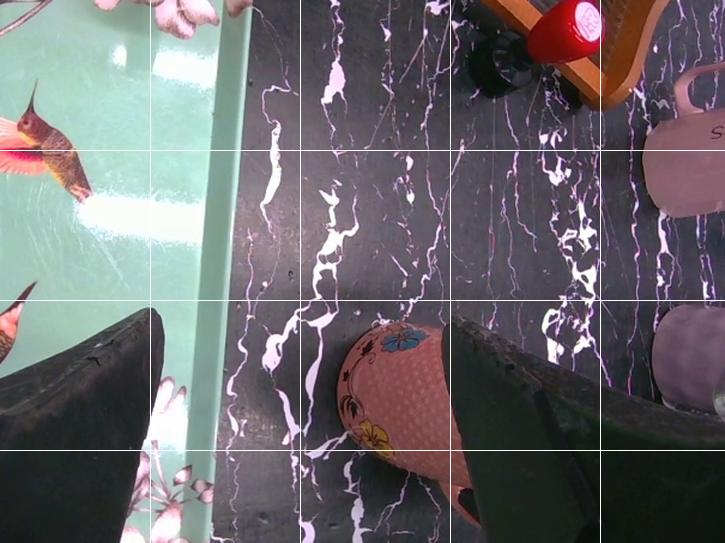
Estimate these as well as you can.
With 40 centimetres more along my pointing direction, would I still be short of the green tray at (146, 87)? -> nope
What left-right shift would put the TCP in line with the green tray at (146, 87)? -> left: 7.9 centimetres
